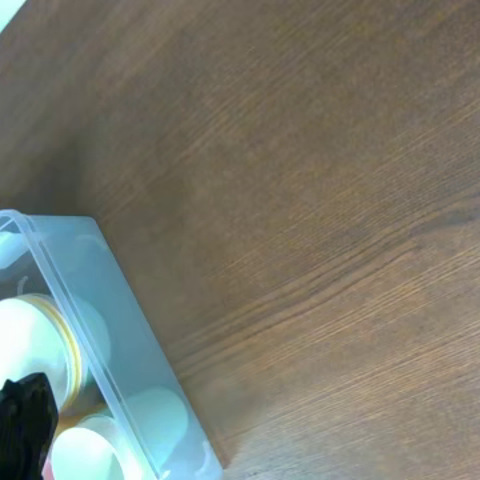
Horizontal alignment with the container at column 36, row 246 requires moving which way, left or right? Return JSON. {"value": "left"}
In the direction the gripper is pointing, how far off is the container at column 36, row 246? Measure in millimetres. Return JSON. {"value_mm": 245}
